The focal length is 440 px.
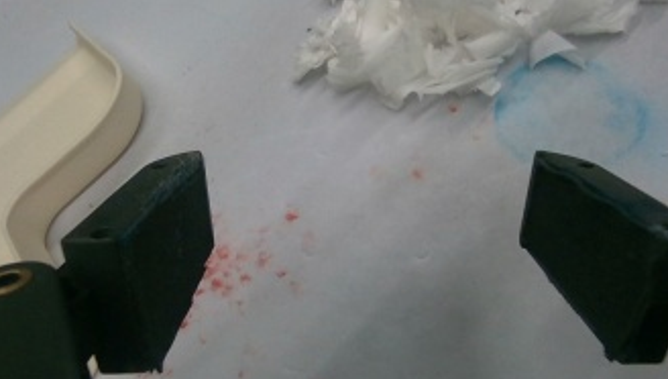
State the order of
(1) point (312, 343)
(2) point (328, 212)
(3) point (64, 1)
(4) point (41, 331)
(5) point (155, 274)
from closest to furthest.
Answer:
(4) point (41, 331), (5) point (155, 274), (1) point (312, 343), (2) point (328, 212), (3) point (64, 1)

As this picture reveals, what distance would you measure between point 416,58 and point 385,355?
11.1 cm

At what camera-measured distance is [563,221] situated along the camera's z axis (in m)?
0.09

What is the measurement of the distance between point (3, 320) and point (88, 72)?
0.21 meters

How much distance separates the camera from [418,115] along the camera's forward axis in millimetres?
160

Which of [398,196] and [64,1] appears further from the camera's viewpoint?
[64,1]

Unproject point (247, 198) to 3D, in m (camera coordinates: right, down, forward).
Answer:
(-0.032, 0.003, 0.162)

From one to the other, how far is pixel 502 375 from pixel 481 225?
0.141 ft

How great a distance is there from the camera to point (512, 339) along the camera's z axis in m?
0.11

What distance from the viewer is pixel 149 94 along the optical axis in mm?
213

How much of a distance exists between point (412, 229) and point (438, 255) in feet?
0.04

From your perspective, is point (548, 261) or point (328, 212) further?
point (328, 212)

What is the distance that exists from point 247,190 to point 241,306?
0.146ft

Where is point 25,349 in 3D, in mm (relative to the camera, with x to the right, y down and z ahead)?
(-39, 20, 56)

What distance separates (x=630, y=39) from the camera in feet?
0.49

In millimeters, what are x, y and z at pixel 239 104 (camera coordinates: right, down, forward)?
(-40, -36, 191)

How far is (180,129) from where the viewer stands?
0.19 meters

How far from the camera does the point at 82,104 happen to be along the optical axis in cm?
22.2

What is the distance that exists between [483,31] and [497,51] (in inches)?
0.47

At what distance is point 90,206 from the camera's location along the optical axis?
0.605ft

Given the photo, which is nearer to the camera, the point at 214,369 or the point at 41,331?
the point at 41,331

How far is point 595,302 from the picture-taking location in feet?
0.26

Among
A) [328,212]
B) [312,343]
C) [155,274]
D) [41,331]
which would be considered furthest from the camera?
[328,212]
